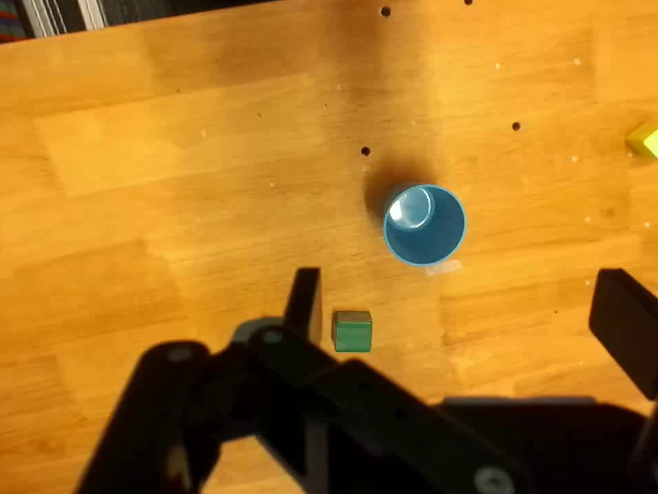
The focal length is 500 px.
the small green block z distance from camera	60 centimetres
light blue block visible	No
